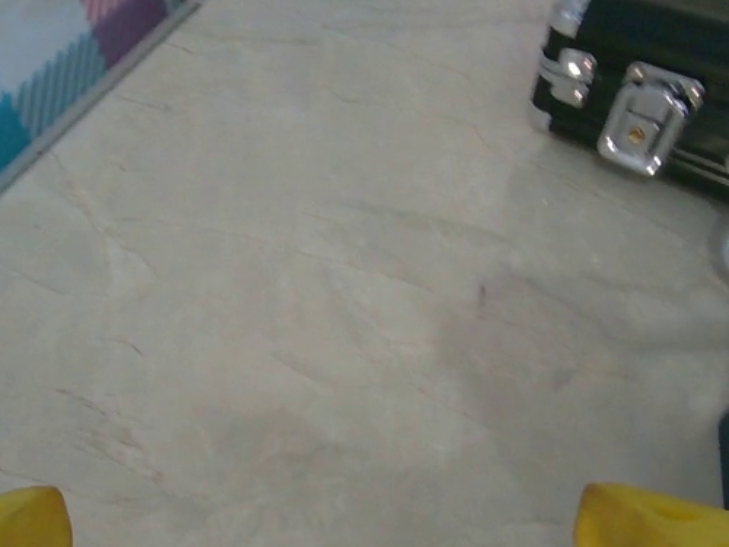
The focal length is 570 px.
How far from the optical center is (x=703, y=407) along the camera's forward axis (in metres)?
0.19

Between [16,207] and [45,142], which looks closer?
[16,207]

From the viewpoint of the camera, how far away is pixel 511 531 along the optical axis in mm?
162

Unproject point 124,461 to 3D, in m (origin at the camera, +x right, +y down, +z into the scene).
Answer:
(-0.077, 0.060, 0.175)

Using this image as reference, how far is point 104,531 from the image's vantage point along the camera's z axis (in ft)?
0.53

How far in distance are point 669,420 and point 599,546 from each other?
0.373 feet

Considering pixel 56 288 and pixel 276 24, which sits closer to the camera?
pixel 56 288

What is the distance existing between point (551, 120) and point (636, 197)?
0.05 metres

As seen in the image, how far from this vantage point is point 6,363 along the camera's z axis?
0.652 ft

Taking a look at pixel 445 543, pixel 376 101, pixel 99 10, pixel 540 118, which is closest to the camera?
pixel 445 543

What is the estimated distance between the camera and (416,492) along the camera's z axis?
169 millimetres

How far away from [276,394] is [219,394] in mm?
20

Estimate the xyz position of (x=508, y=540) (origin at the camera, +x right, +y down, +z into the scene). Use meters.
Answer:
(0.040, 0.075, 0.161)

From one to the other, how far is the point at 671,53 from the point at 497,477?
15.9 cm

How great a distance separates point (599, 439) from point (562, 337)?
0.126 feet

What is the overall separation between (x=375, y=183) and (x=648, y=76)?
0.363 feet

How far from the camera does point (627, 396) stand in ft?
0.62

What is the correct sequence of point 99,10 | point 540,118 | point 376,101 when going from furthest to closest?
point 99,10, point 376,101, point 540,118

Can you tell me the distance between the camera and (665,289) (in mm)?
219

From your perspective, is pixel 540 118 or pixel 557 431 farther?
pixel 540 118

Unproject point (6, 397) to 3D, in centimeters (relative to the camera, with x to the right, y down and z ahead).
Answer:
(-12.7, 4.4, 19.0)

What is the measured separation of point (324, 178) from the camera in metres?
0.26

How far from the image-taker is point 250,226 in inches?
9.60
